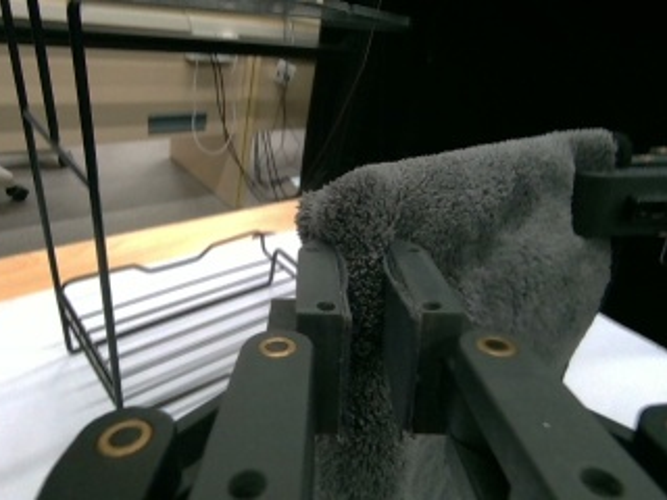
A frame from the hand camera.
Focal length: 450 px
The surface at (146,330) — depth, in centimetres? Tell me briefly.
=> From where the picture was taken, the surface at (146,330) is about 38.0 cm away.
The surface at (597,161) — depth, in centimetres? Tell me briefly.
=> From where the picture was taken, the surface at (597,161) is about 17.7 cm away.
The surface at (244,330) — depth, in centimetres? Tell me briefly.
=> From where the picture was taken, the surface at (244,330) is about 40.6 cm away.
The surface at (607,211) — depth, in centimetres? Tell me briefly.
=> From where the picture was taken, the surface at (607,211) is about 17.4 cm away.
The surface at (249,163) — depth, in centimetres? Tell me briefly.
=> From where the picture was taken, the surface at (249,163) is about 179.9 cm away.
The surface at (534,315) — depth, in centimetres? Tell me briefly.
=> From where the picture was taken, the surface at (534,315) is about 16.8 cm away.
